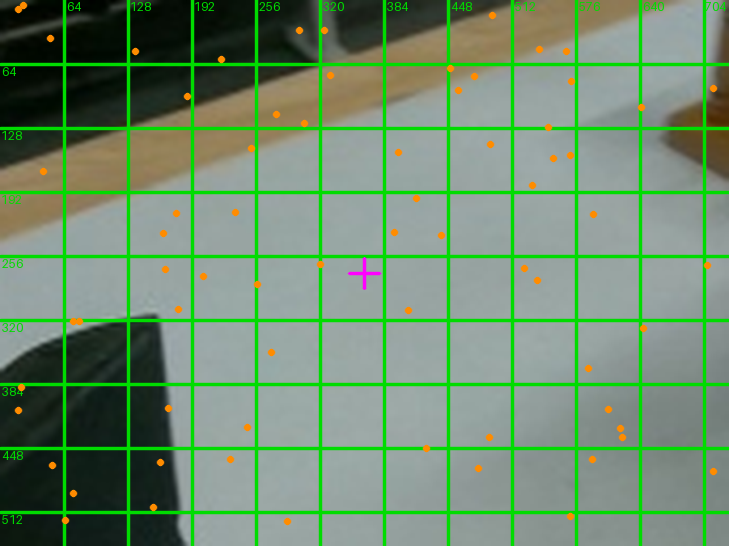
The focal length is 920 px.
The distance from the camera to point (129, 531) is 3.5 inches.
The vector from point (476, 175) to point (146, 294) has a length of 5.9 inches.
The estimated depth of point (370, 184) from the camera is 16.2 inches.
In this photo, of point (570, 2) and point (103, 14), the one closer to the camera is point (570, 2).
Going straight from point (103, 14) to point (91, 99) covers 15.1 inches.
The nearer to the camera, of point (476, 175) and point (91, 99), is point (476, 175).
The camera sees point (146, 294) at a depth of 14.4 inches.
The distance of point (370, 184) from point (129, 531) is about 13.0 inches.
